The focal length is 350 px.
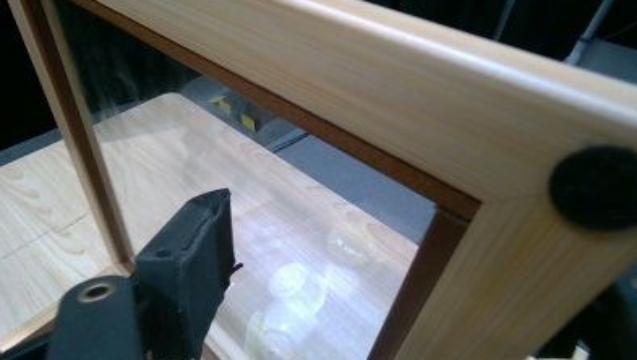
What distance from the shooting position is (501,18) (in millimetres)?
1704

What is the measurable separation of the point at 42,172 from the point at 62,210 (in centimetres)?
8.1

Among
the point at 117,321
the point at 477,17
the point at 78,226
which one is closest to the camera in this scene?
the point at 117,321

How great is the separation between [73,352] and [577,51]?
5.777 feet

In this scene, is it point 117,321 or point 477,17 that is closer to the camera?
point 117,321

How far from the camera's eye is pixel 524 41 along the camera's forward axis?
1.678 m

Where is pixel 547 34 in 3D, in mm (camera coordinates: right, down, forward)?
(1053, -668, 1628)

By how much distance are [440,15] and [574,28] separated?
58.0cm

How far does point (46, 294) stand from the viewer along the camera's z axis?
329mm

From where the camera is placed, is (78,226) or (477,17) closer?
(78,226)

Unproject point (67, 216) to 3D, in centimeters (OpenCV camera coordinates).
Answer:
(-28.6, 4.2, 39.5)

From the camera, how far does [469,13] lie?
69.54 inches

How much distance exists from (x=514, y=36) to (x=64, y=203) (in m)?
1.902

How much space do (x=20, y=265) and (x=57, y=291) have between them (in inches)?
2.36

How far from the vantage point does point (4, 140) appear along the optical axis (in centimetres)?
103.0

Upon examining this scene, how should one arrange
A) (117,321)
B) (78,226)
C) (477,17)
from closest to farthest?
(117,321) < (78,226) < (477,17)

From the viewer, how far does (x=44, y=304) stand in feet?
1.057

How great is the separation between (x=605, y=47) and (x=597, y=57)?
0.128 feet

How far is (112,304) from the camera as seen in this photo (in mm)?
59

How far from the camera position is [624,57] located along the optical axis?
1.327 m

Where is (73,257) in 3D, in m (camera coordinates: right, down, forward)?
(-0.252, 0.080, 0.358)

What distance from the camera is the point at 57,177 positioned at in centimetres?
43.7
